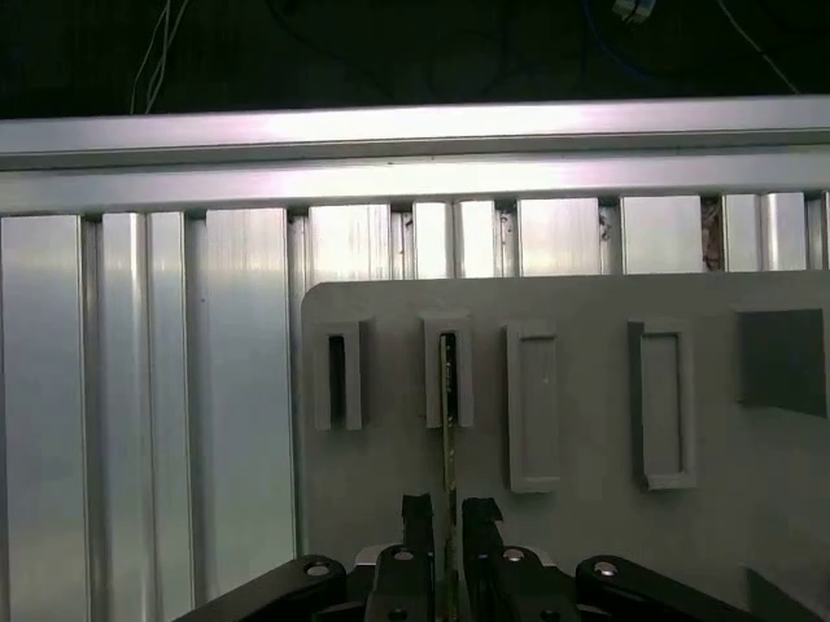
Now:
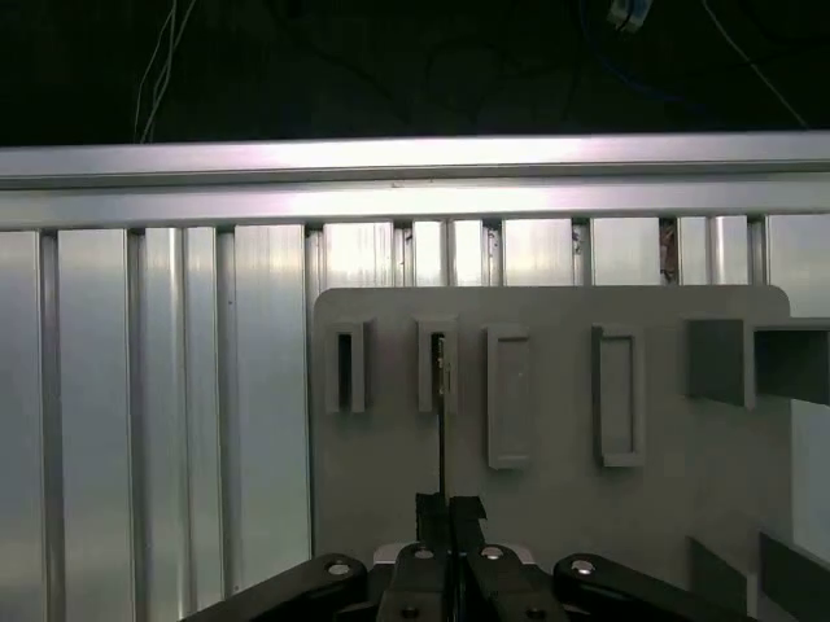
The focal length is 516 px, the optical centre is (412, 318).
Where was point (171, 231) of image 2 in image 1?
[133, 217]
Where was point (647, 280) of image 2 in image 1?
[688, 268]
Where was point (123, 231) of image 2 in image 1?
[77, 217]
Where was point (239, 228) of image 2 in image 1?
[211, 213]
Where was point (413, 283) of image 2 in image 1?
[414, 275]
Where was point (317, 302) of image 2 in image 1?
[304, 298]
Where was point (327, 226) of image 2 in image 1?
[313, 209]
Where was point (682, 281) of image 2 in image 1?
[729, 269]
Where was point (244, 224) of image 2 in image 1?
[217, 209]
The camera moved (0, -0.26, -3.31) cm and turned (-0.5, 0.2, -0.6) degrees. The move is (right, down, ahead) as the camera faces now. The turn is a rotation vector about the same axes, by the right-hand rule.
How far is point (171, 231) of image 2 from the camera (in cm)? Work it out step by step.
Match in image 1: (133, 217)
Lens distortion: small
Without the rotation = (133, 217) rotated by (0.5, -0.2, 0.6) degrees = (131, 209)
Shift in x = 131 - 171 = -40 px
Pixels from centre = 131 - 412 = -281 px
Depth = (focal length * move right - pixels from centre * move ahead) / shift = (516 * 0 - (-281) * (-3.31)) / (-40) = (0 - 930.11) / (-40) = -930.11 / (-40) = 23.3 cm
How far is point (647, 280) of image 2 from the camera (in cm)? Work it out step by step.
Match in image 1: (688, 268)
Lens distortion: small
Without the rotation = (688, 268) rotated by (0.5, -0.2, 0.6) degrees = (686, 266)
Shift in x = 686 - 647 = 39 px
Pixels from centre = 686 - 412 = 274 px
Depth = (focal length * move right - pixels from centre * move ahead) / shift = (516 * 0 - 274 * (-3.31)) / 39 = (0 - (-906.94)) / 39 = 906.94 / 39 = 23.3 cm
